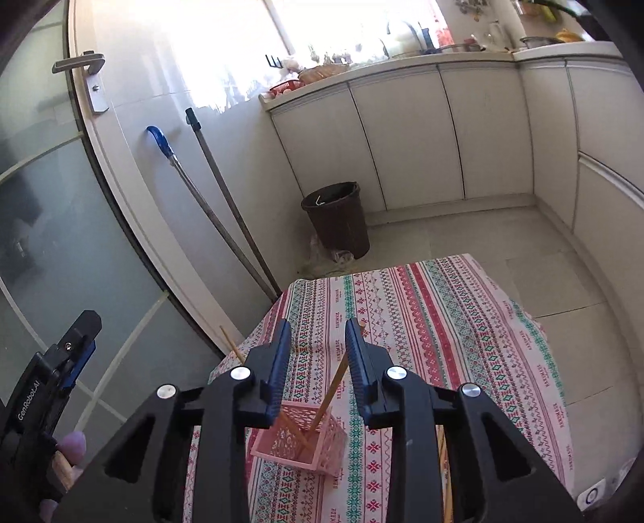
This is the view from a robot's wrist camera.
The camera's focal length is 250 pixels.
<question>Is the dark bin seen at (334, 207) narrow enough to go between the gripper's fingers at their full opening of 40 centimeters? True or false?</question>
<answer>True.</answer>
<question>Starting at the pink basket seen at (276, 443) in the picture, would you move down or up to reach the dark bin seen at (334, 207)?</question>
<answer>Up.</answer>
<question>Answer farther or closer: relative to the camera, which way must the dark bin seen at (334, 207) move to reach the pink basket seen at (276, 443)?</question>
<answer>Closer.</answer>
